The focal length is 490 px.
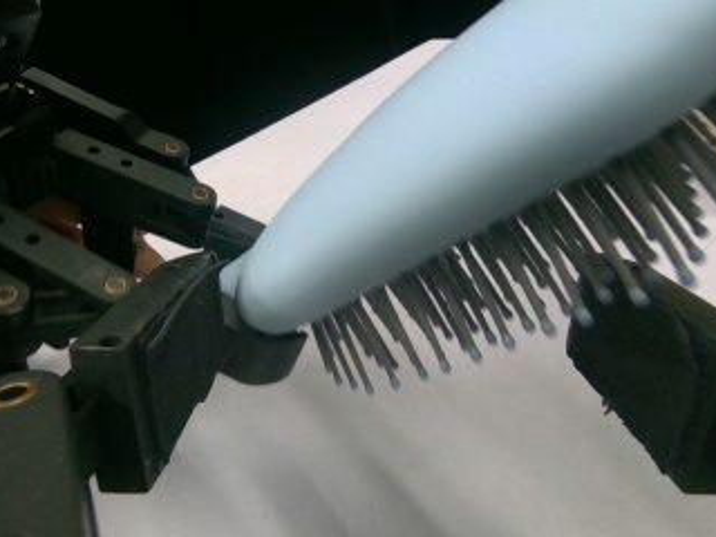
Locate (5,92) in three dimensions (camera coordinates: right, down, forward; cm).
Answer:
(-9.1, -4.5, 12.4)

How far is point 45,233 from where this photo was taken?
99 millimetres

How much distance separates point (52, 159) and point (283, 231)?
0.305ft

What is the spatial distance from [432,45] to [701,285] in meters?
0.448

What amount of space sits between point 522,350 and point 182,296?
0.469 ft

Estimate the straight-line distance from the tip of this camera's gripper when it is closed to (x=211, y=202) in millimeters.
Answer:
60

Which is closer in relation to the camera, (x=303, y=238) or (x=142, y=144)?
(x=303, y=238)

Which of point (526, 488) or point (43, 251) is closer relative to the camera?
point (43, 251)

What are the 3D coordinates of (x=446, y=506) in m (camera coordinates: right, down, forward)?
(0.028, 0.076, 0.154)

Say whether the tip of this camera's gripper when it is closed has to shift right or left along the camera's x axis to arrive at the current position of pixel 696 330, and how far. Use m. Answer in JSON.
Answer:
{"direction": "right", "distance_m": 0.048}

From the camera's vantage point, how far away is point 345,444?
0.598 feet

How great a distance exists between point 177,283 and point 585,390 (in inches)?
5.68

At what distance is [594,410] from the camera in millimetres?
165

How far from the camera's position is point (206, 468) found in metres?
0.190

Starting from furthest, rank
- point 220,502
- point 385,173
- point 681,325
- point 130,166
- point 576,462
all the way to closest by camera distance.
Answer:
point 220,502 → point 576,462 → point 130,166 → point 681,325 → point 385,173

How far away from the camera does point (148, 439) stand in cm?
8.0

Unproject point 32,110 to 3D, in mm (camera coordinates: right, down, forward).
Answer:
(-83, -40, 123)

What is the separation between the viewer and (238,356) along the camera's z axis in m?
0.103

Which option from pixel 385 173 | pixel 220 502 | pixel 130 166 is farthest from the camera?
pixel 220 502

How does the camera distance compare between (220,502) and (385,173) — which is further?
(220,502)

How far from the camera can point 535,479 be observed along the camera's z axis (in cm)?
15.3

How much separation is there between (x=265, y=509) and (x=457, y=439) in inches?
2.83

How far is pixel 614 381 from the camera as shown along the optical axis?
0.329 feet

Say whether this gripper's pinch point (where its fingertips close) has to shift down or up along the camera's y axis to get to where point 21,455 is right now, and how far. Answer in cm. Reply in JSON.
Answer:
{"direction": "down", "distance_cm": 1.7}

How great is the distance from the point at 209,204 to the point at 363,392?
103 millimetres

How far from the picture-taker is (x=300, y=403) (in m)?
0.203

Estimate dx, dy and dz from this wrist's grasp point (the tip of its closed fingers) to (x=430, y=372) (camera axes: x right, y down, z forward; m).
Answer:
(0.021, 0.036, 0.084)
